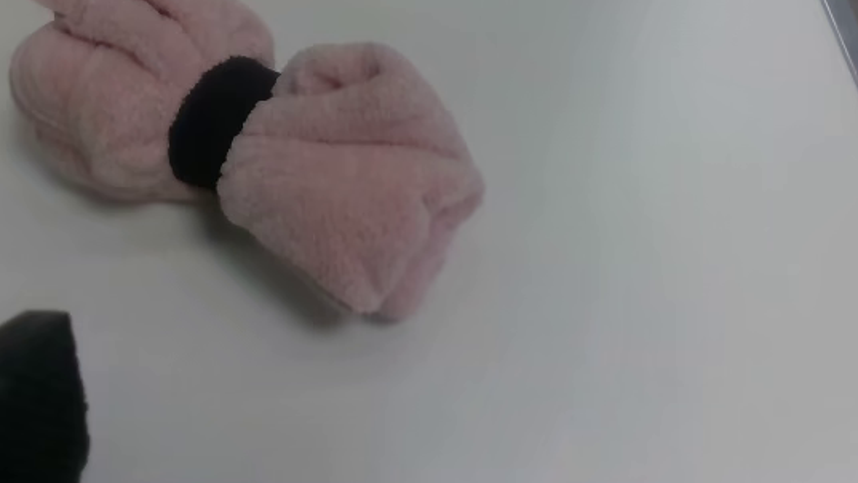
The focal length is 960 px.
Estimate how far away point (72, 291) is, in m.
0.383
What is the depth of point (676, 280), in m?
0.383
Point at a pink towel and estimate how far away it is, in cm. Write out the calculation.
Pixel: (149, 88)
Opposite edges: (45, 27), (460, 221)
Span in pixels = sqrt((460 - 45)**2 + (221 - 27)**2) = 458 px
Physical span ~ 17.3 cm
Distance from the camera = focal length * physical span / span in pixels = 960 * 17.3 / 458 = 36.3 cm
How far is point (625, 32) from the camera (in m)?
0.463
